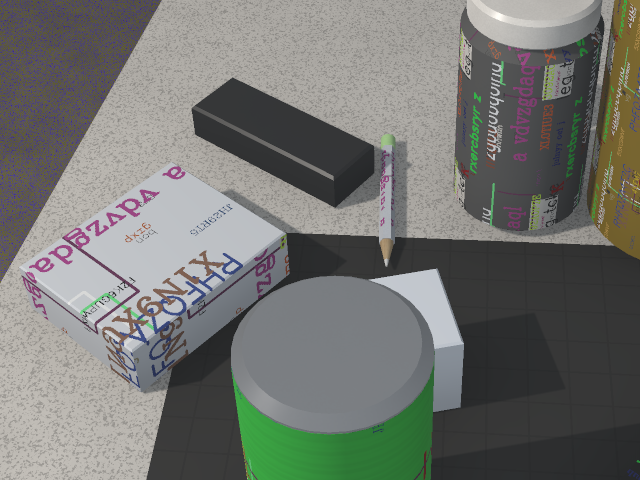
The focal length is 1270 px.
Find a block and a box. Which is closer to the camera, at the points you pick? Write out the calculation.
Block: pixel (284, 141), depth: about 63.5 cm
Box: pixel (156, 273), depth: about 56.2 cm
Comparison: 56.2 < 63.5
Closer to the camera: box
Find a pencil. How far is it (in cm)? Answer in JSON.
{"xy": [387, 196], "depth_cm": 62.3}
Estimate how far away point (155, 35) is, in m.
0.74
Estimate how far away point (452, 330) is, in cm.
51.2
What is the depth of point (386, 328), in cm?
40.9
